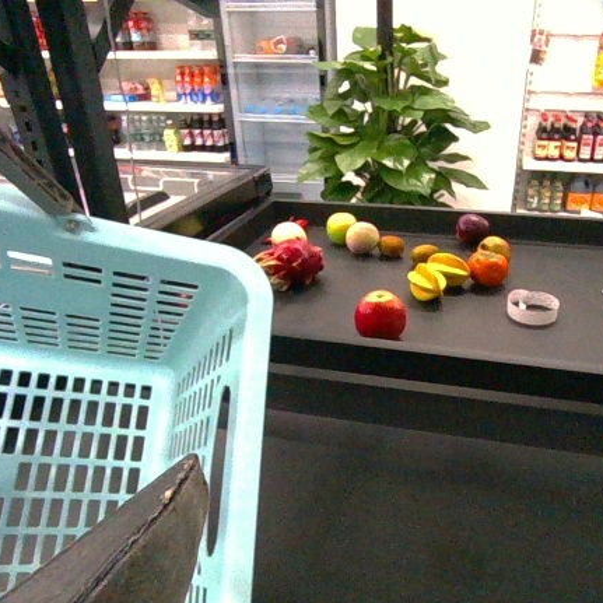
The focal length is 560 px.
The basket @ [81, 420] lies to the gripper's left.
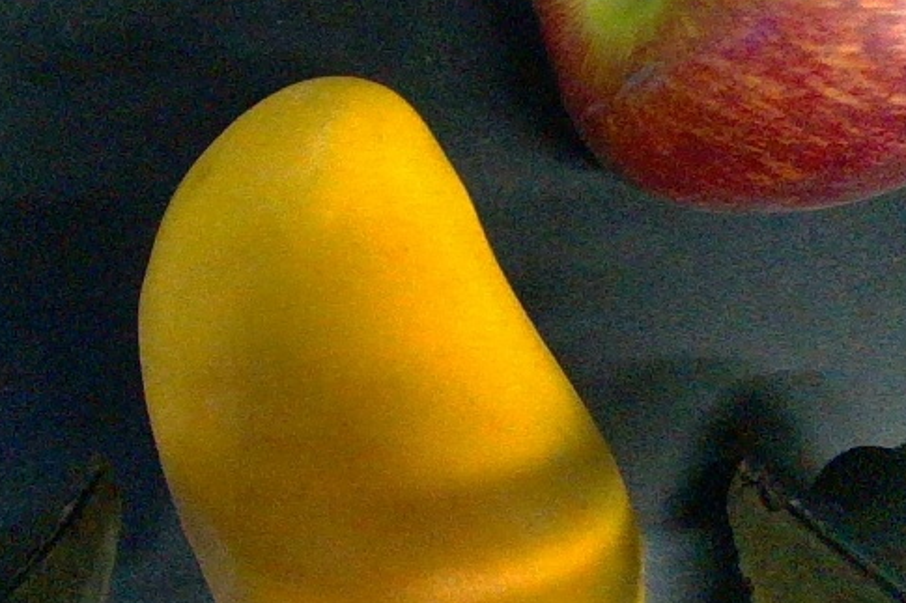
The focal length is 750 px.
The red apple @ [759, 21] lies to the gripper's right.
